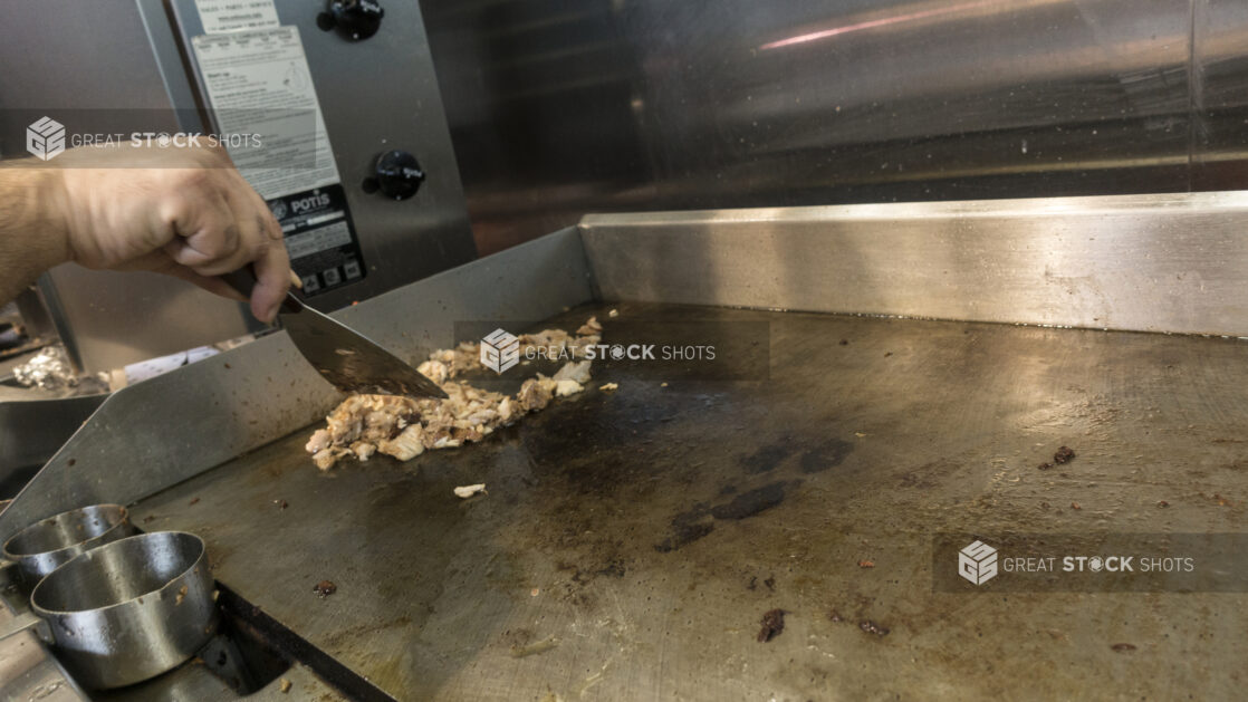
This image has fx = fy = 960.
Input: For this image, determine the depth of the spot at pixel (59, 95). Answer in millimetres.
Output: about 737 mm
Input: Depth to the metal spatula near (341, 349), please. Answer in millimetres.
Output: about 640 mm
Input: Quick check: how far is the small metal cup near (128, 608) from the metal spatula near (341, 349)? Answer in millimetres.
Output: about 229 mm
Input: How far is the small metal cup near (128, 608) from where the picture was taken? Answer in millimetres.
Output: about 453 mm
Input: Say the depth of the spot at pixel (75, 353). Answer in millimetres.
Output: about 783 mm
